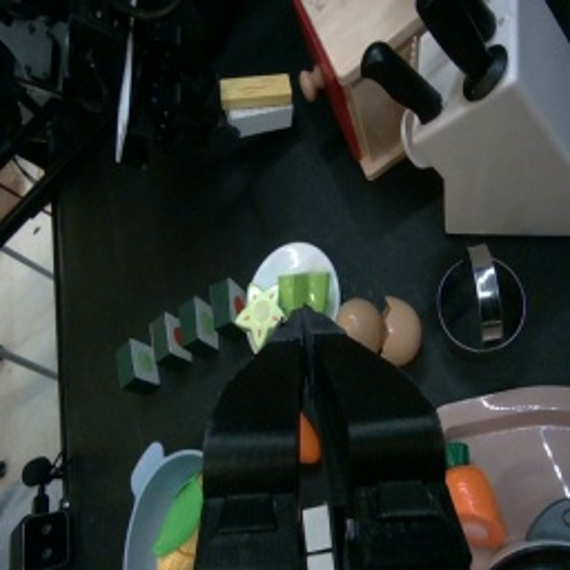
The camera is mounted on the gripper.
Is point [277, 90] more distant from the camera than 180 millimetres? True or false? true
